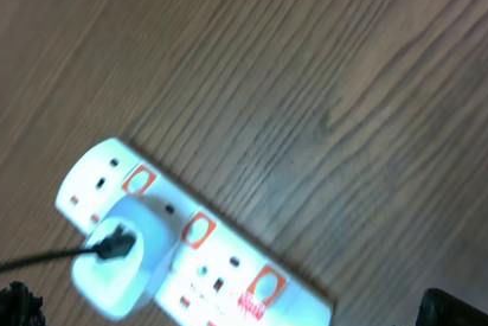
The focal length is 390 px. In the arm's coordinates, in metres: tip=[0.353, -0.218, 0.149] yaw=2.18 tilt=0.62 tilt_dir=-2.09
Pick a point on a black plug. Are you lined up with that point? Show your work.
Black plug: pixel (114, 247)
Going straight down, the gripper lands at: (307, 250)
Offset right in the picture ≈ -0.103 m
Offset up in the picture ≈ 0.005 m
Picture right, in the arm's axes = (cos(yaw), sin(yaw)) = (cos(2.18), sin(2.18)) = (-0.572, 0.820)
Picture up, in the arm's axes = (-sin(yaw), cos(yaw)) = (-0.820, -0.572)
Move = offset right · picture right + offset up · picture up = -0.103 · (-0.572, 0.820) + 0.005 · (-0.820, -0.572) = (0.055, -0.087) m
New position = tip + move = (0.353, -0.218) + (0.055, -0.087) = (0.408, -0.305) m
Length of the move = √(0.055² + (-0.087)²) = 0.103 m
Lined up (within 0.02 m)? 0.103 ≥ 0.02, so no
